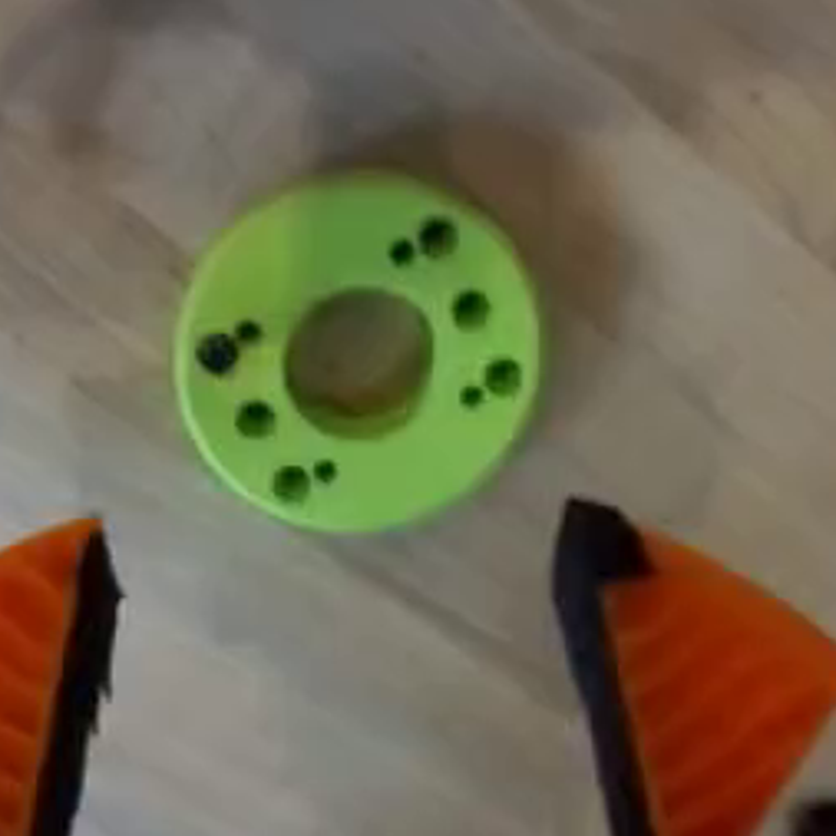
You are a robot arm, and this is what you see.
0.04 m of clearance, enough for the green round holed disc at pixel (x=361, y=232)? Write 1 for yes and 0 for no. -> 0
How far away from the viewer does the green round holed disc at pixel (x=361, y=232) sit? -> 0.276 m
